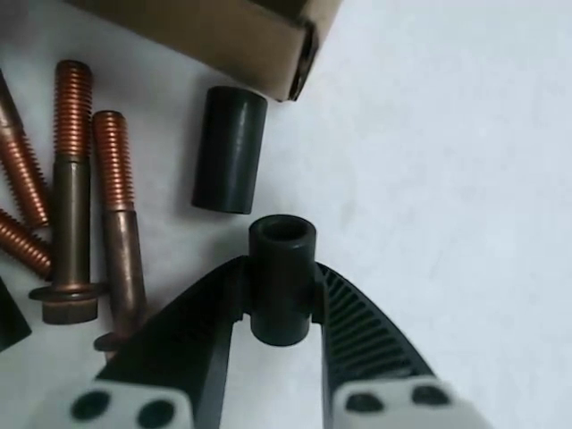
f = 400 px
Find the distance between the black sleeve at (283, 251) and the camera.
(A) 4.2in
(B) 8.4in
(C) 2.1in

A

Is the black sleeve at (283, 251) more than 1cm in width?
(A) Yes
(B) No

A

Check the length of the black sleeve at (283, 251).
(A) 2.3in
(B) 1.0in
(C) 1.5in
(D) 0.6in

C

